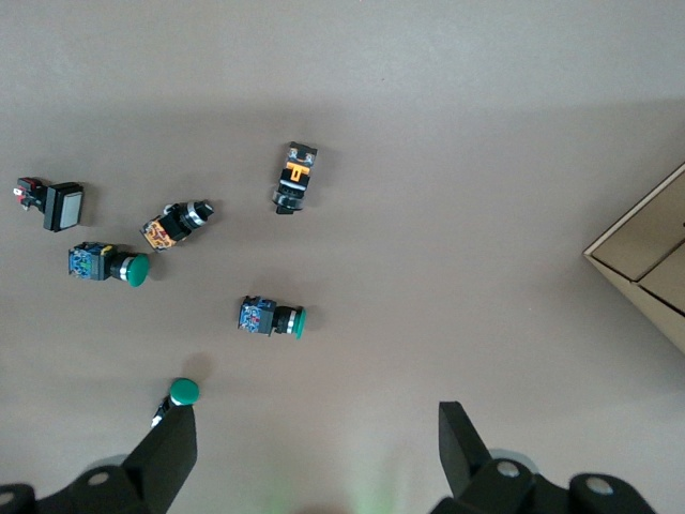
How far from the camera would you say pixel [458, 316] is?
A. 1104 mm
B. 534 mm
B. 534 mm

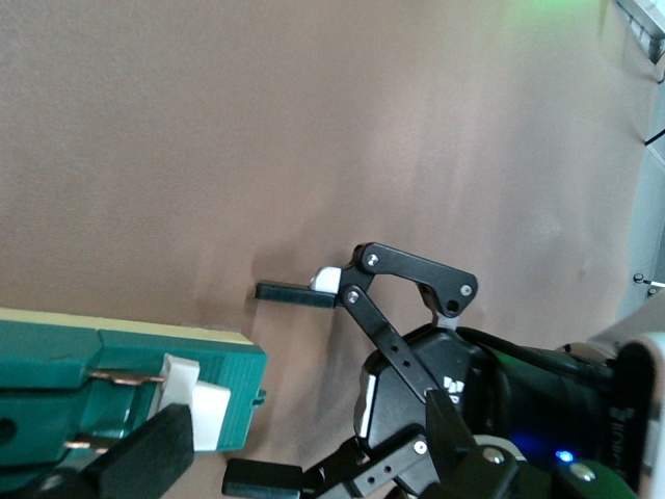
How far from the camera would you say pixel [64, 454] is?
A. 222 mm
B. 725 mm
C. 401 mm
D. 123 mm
D. 123 mm

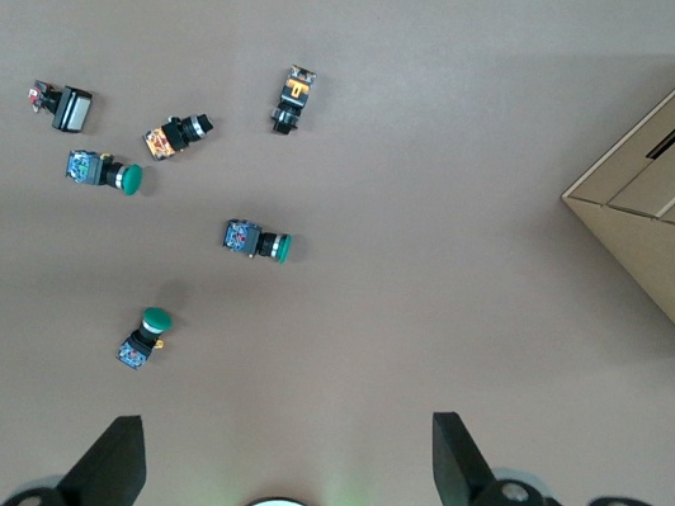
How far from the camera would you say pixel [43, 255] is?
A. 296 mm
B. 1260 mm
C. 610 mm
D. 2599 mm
C. 610 mm

